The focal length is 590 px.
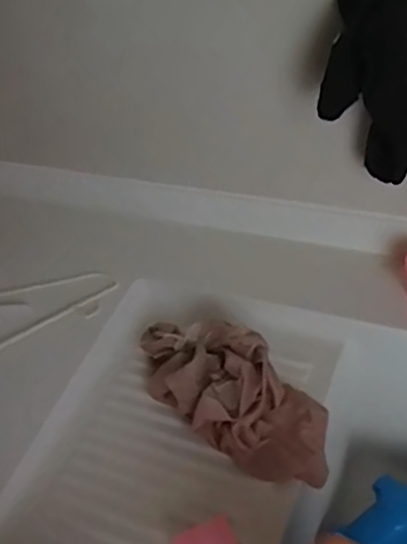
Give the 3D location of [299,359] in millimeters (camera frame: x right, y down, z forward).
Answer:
(101, 92, 612)

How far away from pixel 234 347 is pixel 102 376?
155 mm

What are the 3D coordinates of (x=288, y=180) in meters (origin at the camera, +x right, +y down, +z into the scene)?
(0.090, -0.096, 0.619)

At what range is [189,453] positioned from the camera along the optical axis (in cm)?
54.8

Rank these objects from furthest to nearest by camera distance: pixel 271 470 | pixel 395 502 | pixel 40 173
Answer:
pixel 40 173 > pixel 395 502 > pixel 271 470

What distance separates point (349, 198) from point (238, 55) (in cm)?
57.7

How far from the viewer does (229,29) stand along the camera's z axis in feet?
3.379

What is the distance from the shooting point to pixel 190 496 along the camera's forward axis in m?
0.522

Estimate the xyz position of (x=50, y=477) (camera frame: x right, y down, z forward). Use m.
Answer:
(-0.143, 0.192, 0.543)

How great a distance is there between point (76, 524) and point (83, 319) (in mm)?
223

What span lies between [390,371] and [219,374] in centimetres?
19.7

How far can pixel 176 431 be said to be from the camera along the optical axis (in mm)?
564

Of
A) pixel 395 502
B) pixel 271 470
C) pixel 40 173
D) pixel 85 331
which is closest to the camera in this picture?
pixel 271 470

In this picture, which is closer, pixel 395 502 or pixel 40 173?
pixel 395 502

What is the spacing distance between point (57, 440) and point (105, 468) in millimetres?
61

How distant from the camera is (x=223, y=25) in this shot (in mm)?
1019

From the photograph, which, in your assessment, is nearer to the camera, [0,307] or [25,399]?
[25,399]

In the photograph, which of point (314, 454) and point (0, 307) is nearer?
point (314, 454)

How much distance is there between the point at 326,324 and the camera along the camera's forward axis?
61.5 cm

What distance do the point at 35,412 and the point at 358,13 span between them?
18.46 inches

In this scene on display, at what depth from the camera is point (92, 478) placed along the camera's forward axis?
0.541 m

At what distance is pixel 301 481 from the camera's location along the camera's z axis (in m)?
0.515

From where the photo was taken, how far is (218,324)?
58.6cm
